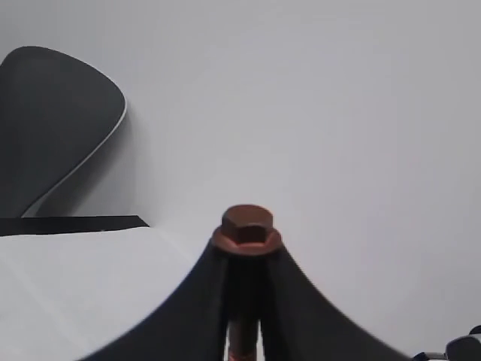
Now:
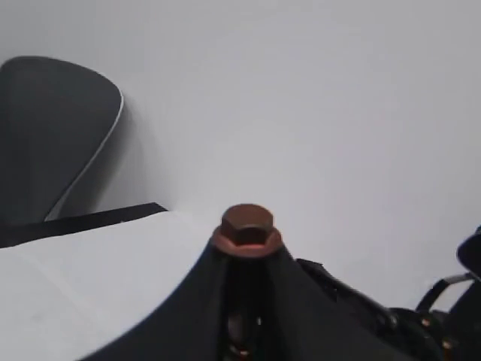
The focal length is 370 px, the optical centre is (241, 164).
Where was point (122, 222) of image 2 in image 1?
[102, 231]
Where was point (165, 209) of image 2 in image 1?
[146, 224]
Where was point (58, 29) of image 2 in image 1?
[72, 29]
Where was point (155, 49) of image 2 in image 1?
[165, 64]
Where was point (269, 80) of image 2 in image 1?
[273, 112]
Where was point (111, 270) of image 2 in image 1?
[85, 279]
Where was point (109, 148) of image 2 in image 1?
[101, 153]
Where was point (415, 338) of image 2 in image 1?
moved
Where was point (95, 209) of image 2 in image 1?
[76, 212]
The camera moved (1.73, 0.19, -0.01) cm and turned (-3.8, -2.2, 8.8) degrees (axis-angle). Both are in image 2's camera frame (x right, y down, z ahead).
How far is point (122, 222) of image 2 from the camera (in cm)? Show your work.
In image 1: (102, 231)
Lens distortion: small
With the camera's turn undone = (102, 231) rotated by (3.8, 2.2, -8.8) degrees = (129, 224)
Shift in x = 129 - 122 = 7 px, too small to triangulate
Depth ≈ 78.2 cm
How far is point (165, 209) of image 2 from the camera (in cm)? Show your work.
In image 1: (146, 224)
Lens distortion: small
With the camera's turn undone = (146, 224) rotated by (3.8, 2.2, -8.8) degrees = (170, 211)
Shift in x = 170 - 165 = 5 px, too small to triangulate
Depth ≈ 92.3 cm
